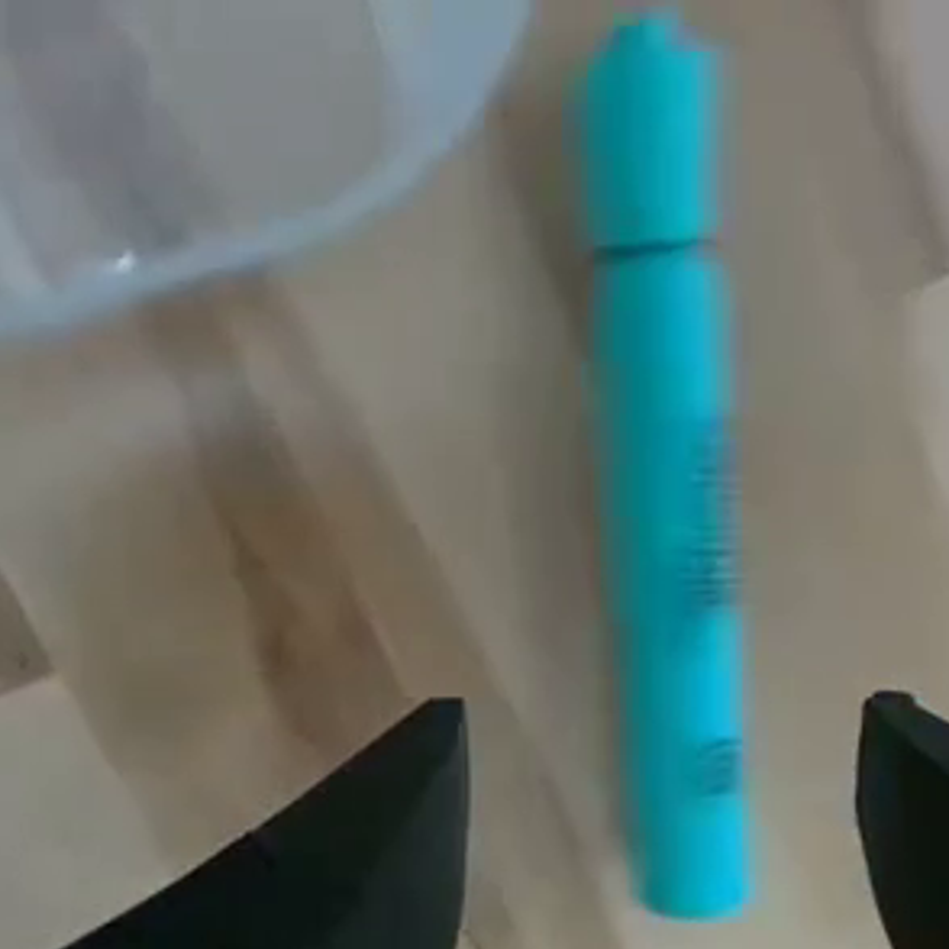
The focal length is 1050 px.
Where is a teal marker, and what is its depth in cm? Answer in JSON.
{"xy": [647, 91], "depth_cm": 13.5}
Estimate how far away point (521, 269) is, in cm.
14.7
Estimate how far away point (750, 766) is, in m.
0.166
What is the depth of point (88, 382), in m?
0.143
